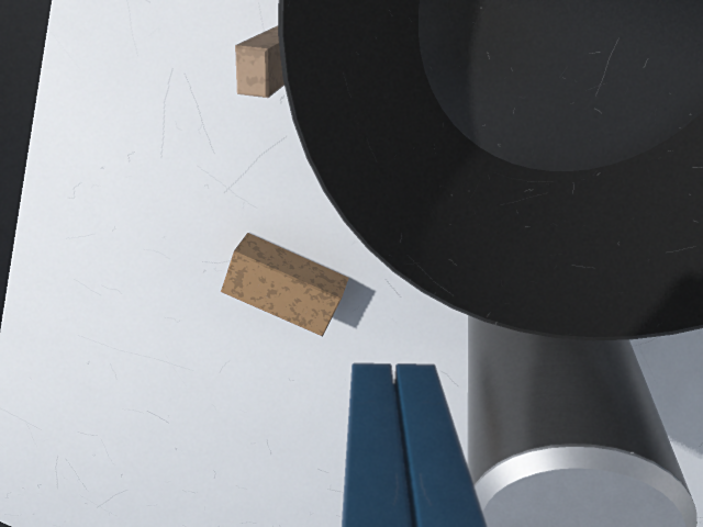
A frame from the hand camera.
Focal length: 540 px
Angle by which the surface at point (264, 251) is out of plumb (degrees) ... 0°
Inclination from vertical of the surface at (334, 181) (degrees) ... 14°
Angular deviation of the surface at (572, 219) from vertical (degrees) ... 29°
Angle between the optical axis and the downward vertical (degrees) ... 33°
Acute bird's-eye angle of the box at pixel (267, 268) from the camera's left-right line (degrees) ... 22°
